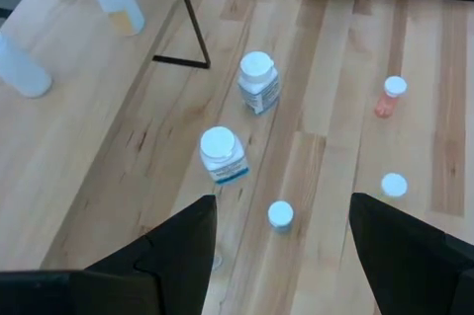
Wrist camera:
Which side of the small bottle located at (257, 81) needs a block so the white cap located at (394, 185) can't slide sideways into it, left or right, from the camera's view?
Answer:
right
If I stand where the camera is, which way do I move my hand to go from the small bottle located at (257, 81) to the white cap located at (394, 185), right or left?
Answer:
right
